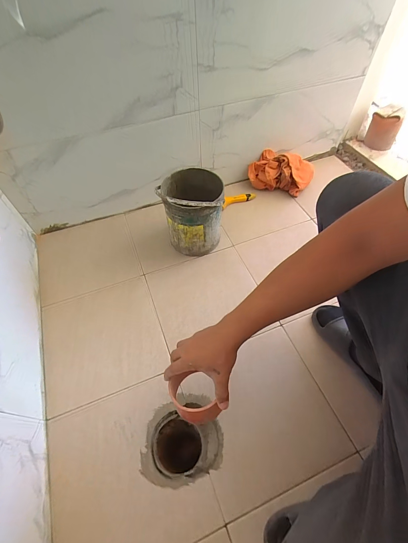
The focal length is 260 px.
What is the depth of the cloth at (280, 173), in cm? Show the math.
Edge pixels: (248, 166), (312, 178)
Physical size: about 24.4 cm
Size in the image = sqrt((312 - 248)^2 + (178 - 166)^2) = 65 px
Distance = focal length * physical size / size in the image = 260 * 24.4 / 65 = 97.6 cm
